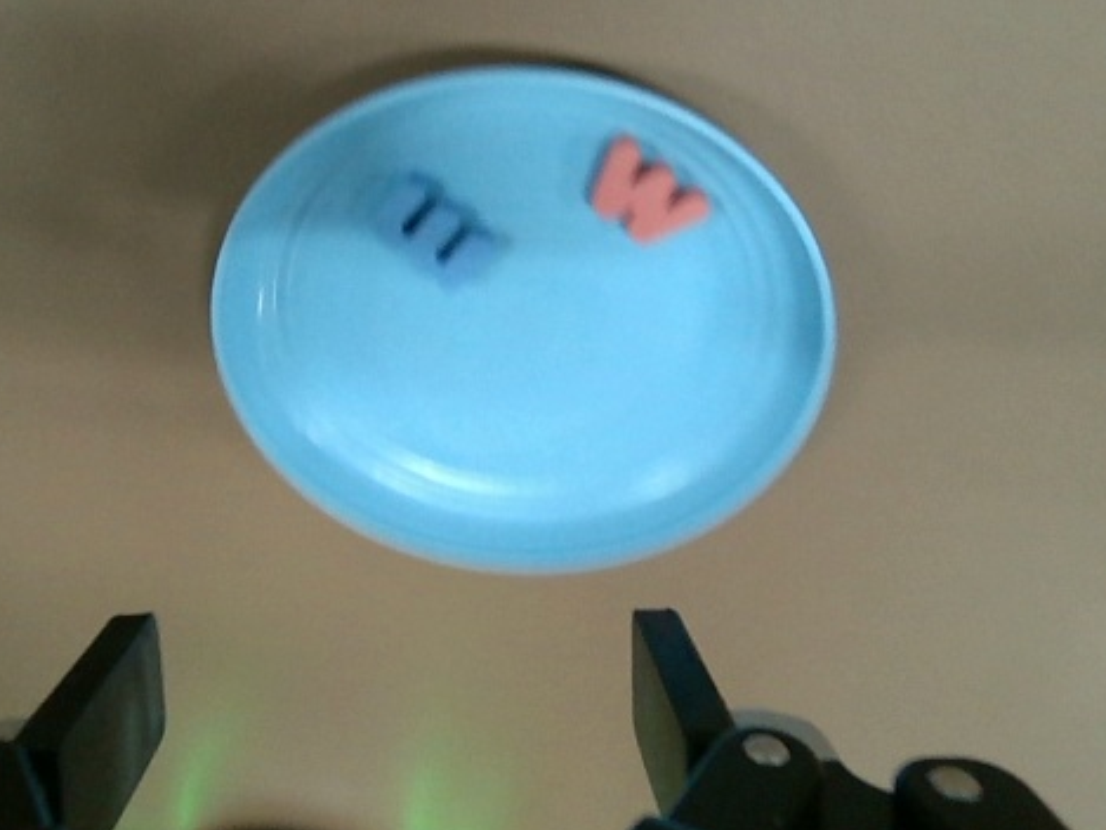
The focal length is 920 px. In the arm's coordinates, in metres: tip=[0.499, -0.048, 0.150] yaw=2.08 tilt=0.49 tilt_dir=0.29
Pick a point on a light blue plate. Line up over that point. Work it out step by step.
Light blue plate: at (564, 409)
Where the gripper would land: (469, 234)
Offset right in the picture ≈ 0.033 m
Offset up in the picture ≈ -0.074 m
Picture right, in the arm's axes = (cos(yaw), sin(yaw)) = (cos(2.08), sin(2.08)) = (-0.487, 0.873)
Picture up, in the arm's axes = (-sin(yaw), cos(yaw)) = (-0.873, -0.487)
Move = offset right · picture right + offset up · picture up = 0.033 · (-0.487, 0.873) + (-0.074) · (-0.873, -0.487) = (0.049, 0.065) m
Target = tip + move = (0.499, -0.048) + (0.049, 0.065) = (0.548, 0.017) m
Length of the move = √(0.049² + 0.065²) = 0.081 m
Lined up before moving (within 0.02 m)? 0.081 ≥ 0.02, so no
